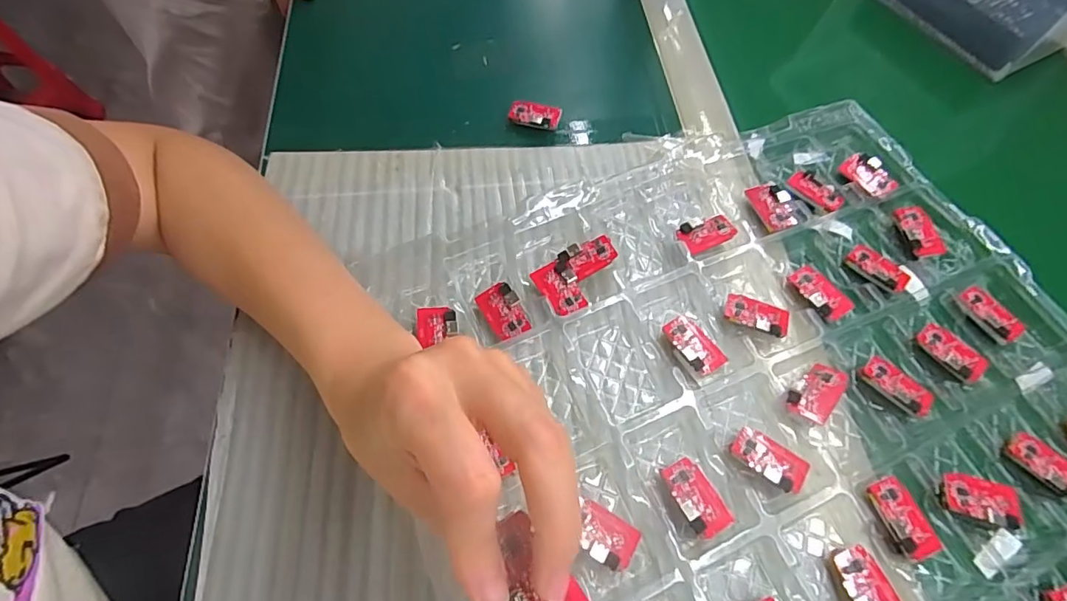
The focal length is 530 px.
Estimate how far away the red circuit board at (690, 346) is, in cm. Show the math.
Endpoints: (671, 319), (715, 371)
Real size ≈ 3.8 cm
Apparent size = √((715 - 671)² + (371 - 319)²) = 68 px
Distance from the camera = focal length · real size / apparent size = 530 · 3.8 / 68 = 29.6 cm
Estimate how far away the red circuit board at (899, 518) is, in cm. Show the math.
Endpoints: (880, 478), (925, 559)
Real size ≈ 4.5 cm
Apparent size = √((925 - 880)² + (559 - 478)²) = 93 px
Distance from the camera = focal length · real size / apparent size = 530 · 4.5 / 93 = 25.6 cm
